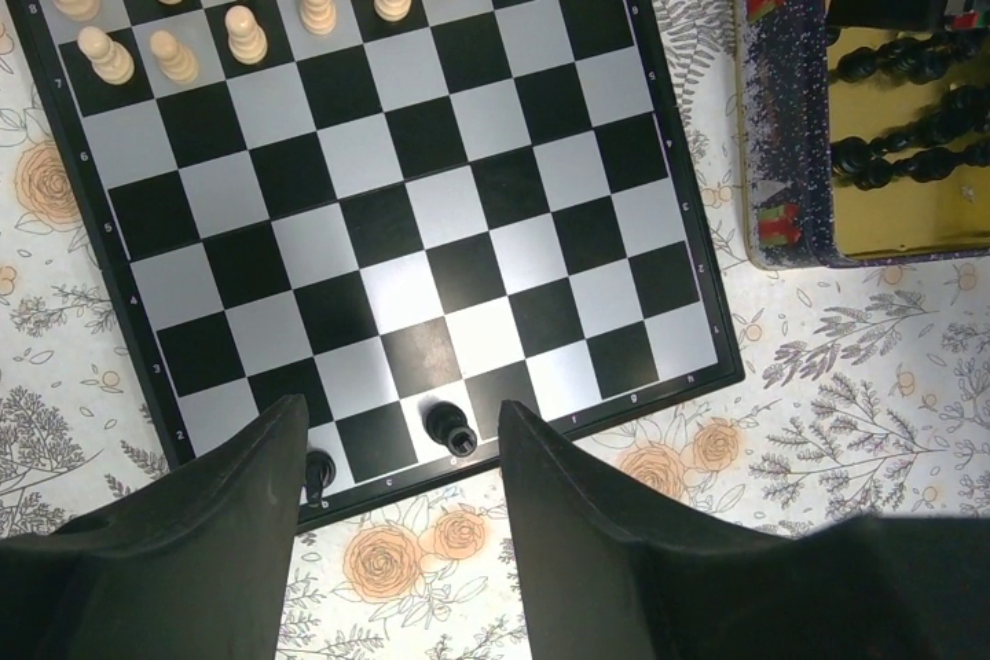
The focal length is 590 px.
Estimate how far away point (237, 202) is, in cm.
26.2
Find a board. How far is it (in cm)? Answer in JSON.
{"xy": [396, 220], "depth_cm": 27.1}
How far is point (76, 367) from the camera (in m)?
0.273
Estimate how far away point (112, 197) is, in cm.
25.6
